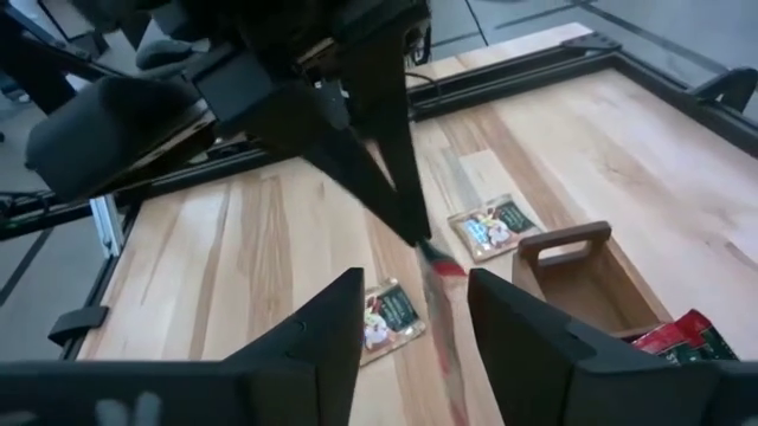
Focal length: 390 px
Prompt: Quick one: fingertip distance to the wooden box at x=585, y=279?
Response: 26.6 centimetres.

